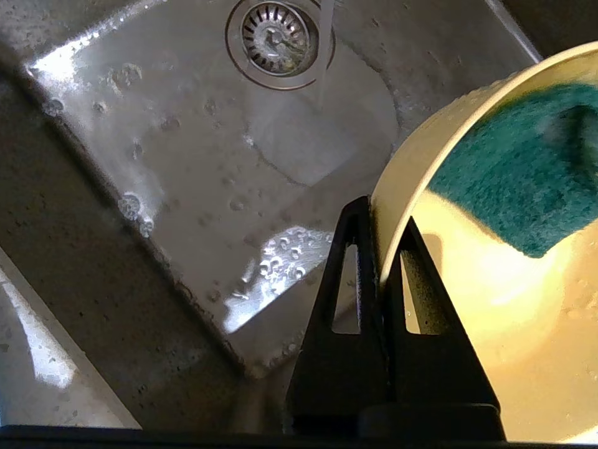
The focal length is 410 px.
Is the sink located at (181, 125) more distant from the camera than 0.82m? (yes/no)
No.
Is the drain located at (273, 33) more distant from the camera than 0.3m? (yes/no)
Yes.
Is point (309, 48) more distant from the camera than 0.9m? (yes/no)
No.
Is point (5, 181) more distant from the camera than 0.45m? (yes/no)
No.
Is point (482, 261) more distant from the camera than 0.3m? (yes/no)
No.
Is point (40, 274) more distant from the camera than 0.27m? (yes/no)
No.
